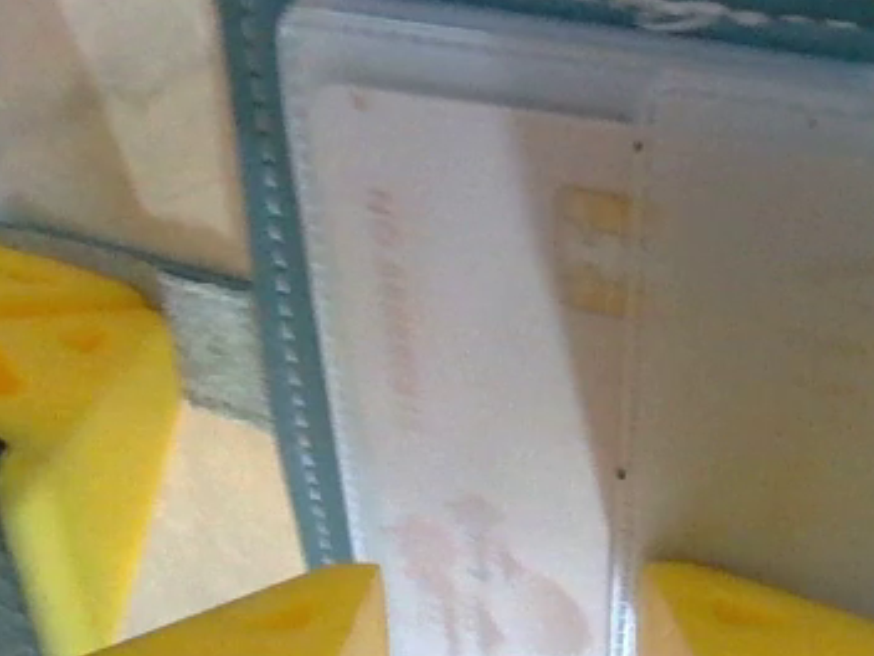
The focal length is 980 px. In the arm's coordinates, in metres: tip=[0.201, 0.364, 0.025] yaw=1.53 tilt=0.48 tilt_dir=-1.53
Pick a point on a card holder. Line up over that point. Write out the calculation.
Card holder: at (865, 291)
Spot straight below the gripper: (543, 564)
Gap right in the image ≈ 0.025 m
Gap up in the image ≈ 0.038 m
Image right, in the arm's axes = (cos(yaw), sin(yaw)) = (cos(1.53), sin(1.53)) = (0.041, 0.999)
Image up, in the arm's axes = (-sin(yaw), cos(yaw)) = (-0.999, 0.041)
Move = gap right * image right + gap up * image up = 0.025 * (0.041, 0.999) + 0.038 * (-0.999, 0.041) = (-0.037, 0.027) m
Target = tip + move = (0.201, 0.364) + (-0.037, 0.027) = (0.164, 0.391) m
Length of the move = sqrt((-0.037)^2 + 0.027^2) = 0.046 m
Lined up already (within 0.02 m)? 0.046 >= 0.02, so no
